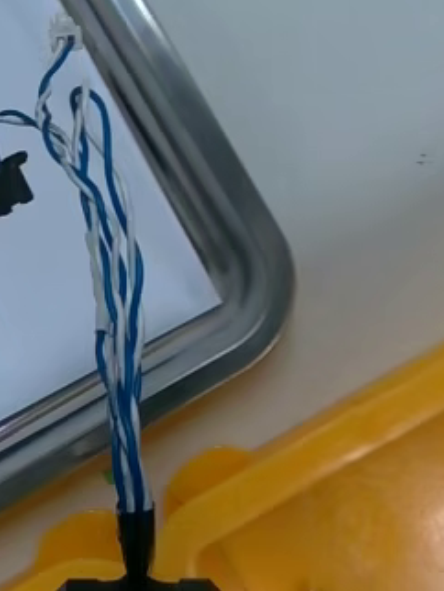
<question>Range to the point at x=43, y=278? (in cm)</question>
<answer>30 cm</answer>
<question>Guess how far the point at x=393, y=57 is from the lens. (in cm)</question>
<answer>31 cm</answer>
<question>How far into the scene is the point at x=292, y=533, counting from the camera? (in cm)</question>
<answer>32 cm</answer>
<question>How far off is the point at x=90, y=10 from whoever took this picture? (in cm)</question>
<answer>29 cm</answer>
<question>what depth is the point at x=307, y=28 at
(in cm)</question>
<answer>31 cm</answer>
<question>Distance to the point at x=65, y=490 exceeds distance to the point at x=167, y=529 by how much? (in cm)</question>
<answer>6 cm</answer>
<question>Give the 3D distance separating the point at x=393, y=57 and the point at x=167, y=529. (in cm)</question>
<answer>21 cm</answer>
